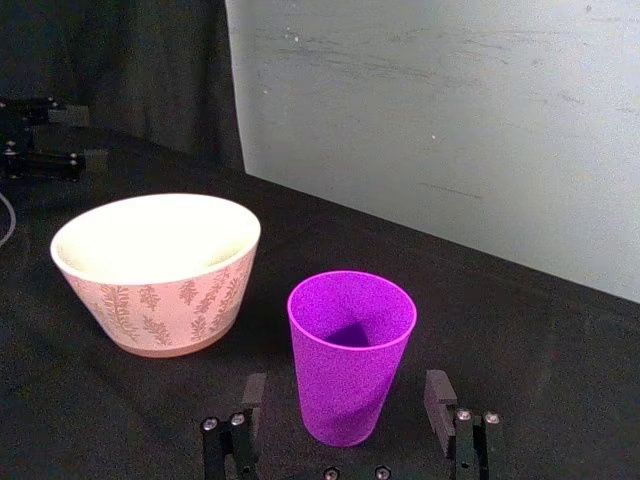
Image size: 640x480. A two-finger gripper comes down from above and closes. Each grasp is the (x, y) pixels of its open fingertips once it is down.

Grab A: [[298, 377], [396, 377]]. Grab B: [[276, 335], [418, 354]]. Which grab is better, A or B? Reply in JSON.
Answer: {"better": "B", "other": "too_narrow"}

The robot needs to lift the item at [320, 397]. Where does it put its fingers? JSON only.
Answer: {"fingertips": [[268, 332], [427, 356]]}

